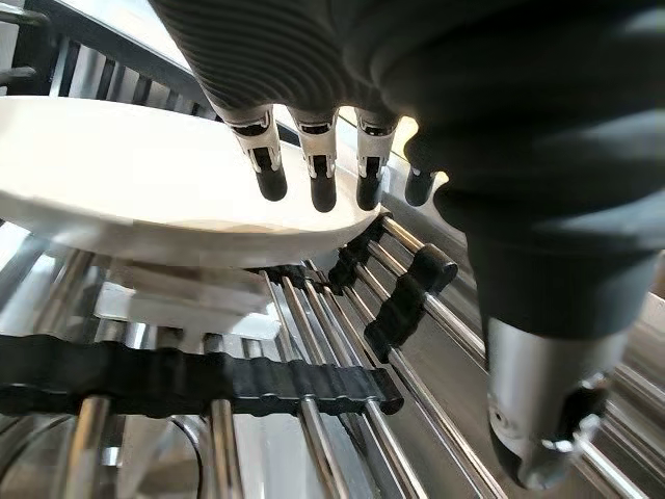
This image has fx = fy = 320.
depth order pixel (568, 166) vs pixel (223, 241) - farther:
Pixel (223, 241)
camera-to-pixel (550, 324) distance:
60 mm
pixel (500, 280) distance from viewpoint:
62 mm
pixel (591, 355) distance from viewpoint:
61 mm
camera depth of pixel (486, 307):
69 mm
depth of pixel (287, 43):
64 mm
